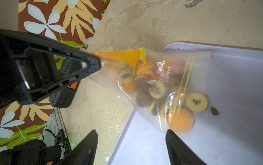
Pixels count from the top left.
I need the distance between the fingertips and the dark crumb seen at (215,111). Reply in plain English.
Distance is 147 mm.
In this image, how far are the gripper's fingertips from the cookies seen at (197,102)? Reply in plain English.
Looks like 137 mm.
